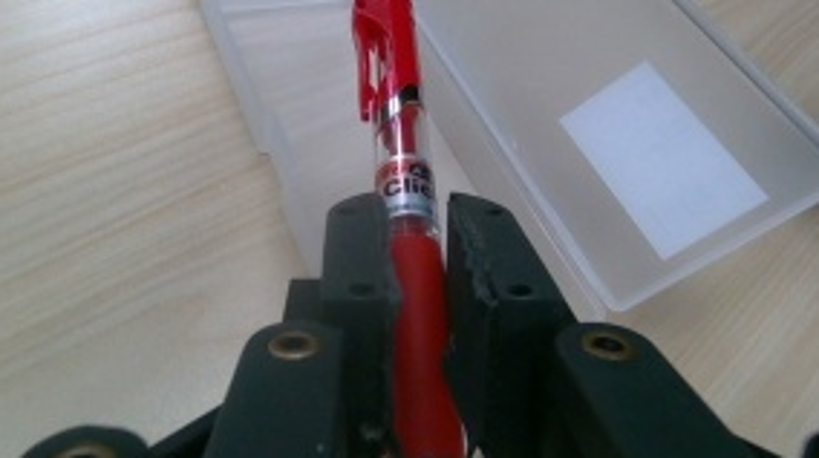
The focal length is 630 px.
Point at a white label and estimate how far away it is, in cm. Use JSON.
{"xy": [684, 188], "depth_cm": 17.7}
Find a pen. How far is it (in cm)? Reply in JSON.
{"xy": [428, 430], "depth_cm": 8.7}
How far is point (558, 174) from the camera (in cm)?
19.6
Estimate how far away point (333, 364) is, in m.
0.069
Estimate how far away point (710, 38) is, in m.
0.184
